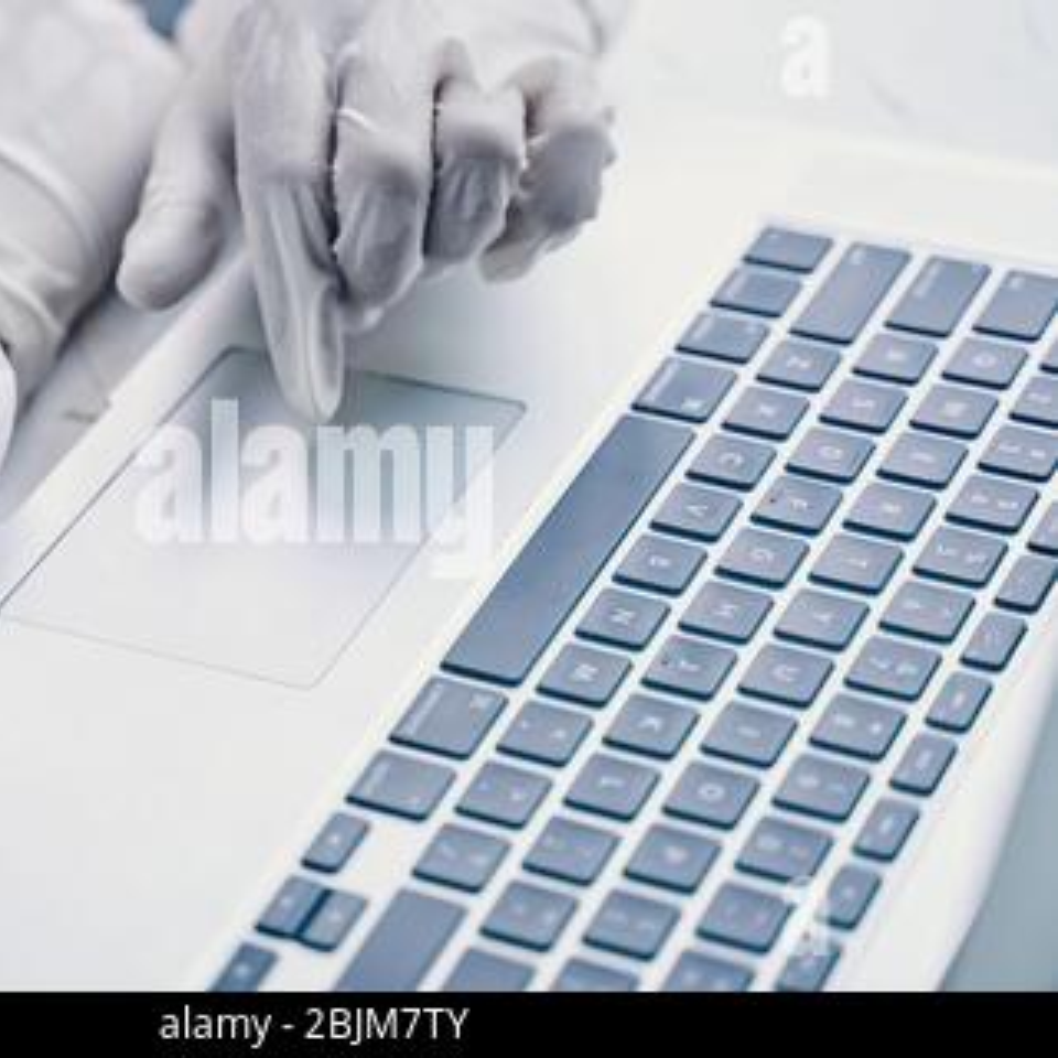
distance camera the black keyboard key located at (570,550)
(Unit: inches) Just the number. 34.8
